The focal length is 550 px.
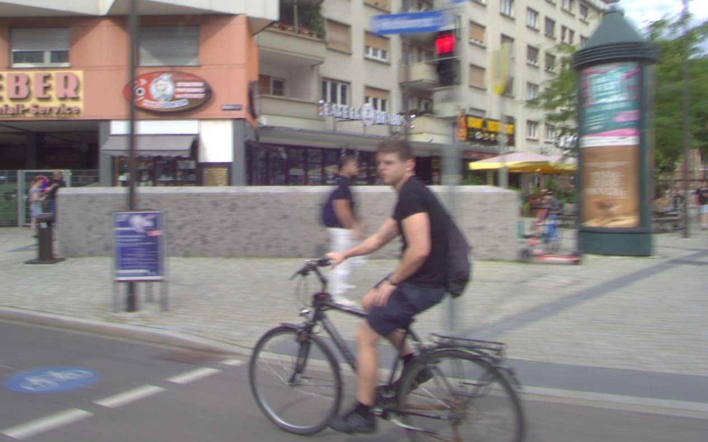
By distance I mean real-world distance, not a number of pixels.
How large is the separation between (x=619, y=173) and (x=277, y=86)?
1872 cm

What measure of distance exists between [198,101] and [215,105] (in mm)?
576

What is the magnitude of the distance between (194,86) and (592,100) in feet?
38.1

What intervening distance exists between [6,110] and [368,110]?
15.3m

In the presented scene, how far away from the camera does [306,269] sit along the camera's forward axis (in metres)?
10.1

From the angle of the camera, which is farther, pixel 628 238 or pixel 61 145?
pixel 61 145

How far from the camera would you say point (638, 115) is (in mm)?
12429

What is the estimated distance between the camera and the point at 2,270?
916cm

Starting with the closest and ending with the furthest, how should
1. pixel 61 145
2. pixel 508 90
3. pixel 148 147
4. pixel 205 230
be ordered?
pixel 205 230 < pixel 508 90 < pixel 148 147 < pixel 61 145

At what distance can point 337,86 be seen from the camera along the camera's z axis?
89.1 ft

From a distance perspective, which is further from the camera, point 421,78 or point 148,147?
point 421,78

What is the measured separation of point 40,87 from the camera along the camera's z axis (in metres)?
17.1

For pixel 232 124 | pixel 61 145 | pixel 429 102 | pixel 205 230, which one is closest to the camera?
pixel 205 230

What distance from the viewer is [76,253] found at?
10.8 m

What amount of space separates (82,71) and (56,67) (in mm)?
1011

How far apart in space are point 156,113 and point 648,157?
1396cm

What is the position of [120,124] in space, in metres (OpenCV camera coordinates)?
(-7.92, -3.12, 17.61)

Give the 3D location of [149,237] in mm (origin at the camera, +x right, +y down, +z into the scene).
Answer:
(-2623, 209, 6775)

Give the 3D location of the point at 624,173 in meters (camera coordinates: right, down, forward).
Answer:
(5.66, -0.98, 12.47)

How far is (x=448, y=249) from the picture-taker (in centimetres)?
292

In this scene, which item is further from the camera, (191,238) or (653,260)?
(653,260)

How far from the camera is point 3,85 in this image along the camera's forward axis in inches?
671

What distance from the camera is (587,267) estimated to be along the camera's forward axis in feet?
37.3
